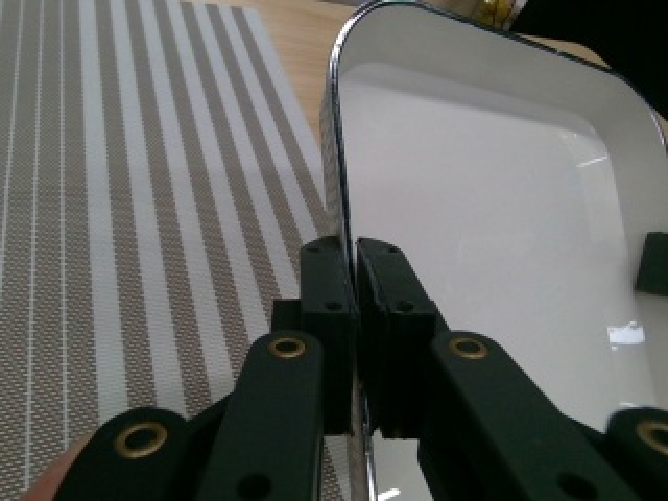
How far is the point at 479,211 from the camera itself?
17.4 centimetres

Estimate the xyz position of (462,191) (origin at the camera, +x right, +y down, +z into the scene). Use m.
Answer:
(0.048, -0.022, 0.173)

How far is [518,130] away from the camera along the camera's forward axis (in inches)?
7.56

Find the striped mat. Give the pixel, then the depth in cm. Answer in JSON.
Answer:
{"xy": [55, 209], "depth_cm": 22.5}

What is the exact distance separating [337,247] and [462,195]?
88 millimetres

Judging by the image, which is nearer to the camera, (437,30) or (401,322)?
(401,322)

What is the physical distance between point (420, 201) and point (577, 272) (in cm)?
7.2

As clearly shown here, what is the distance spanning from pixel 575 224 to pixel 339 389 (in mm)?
153

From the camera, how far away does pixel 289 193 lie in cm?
28.6

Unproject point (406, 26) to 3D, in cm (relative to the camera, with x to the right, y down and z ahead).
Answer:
(2.5, -7.7, 15.7)

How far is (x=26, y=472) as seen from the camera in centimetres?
15.7

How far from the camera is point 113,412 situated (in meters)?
0.18

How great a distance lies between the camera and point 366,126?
0.16m

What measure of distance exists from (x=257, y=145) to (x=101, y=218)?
0.12 meters

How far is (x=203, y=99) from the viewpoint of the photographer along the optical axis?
0.31 m

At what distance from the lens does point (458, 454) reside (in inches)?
2.56

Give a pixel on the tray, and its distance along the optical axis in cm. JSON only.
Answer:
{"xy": [512, 241], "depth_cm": 17.7}

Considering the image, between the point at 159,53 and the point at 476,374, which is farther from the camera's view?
the point at 159,53

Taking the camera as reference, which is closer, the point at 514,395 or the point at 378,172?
the point at 514,395
